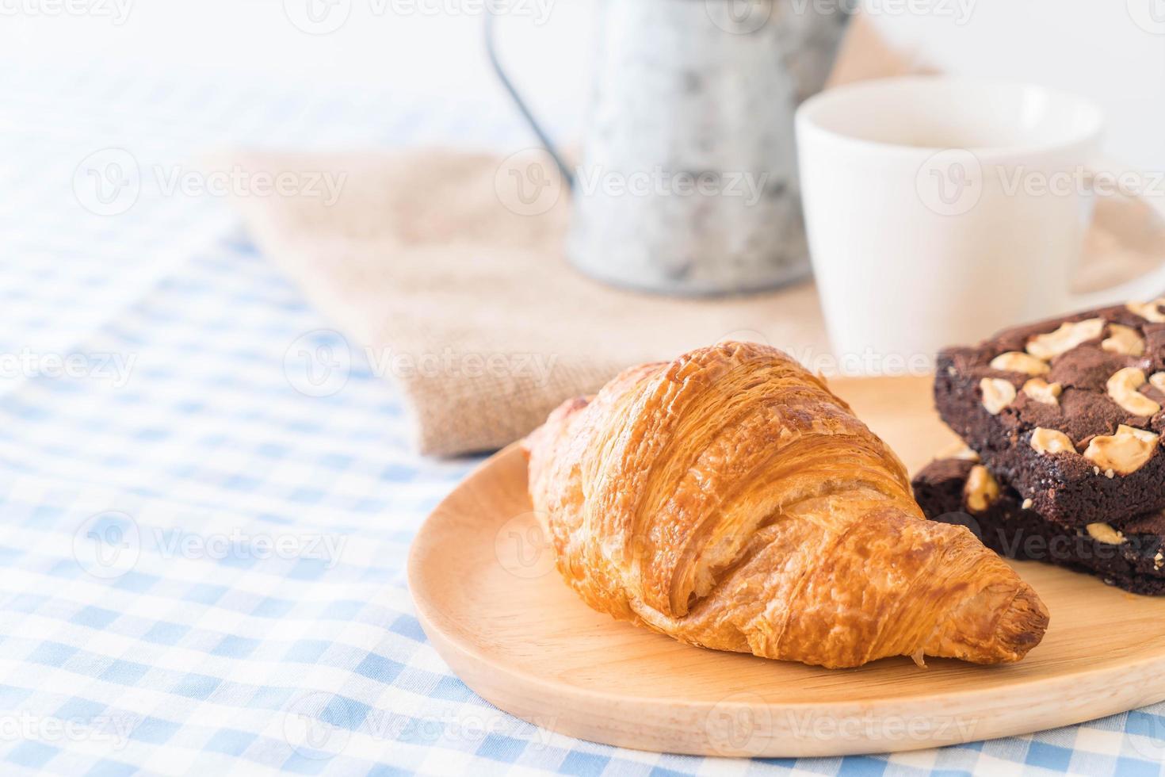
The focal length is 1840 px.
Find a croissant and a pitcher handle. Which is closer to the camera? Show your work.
Croissant: at (762, 521), depth ~ 45.9 cm
Pitcher handle: at (522, 105), depth ~ 63.9 cm
Compare the depths: 45.9 < 63.9
Closer to the camera: croissant
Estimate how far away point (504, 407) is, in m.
0.57
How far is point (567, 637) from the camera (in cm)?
47.2
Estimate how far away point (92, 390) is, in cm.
61.7
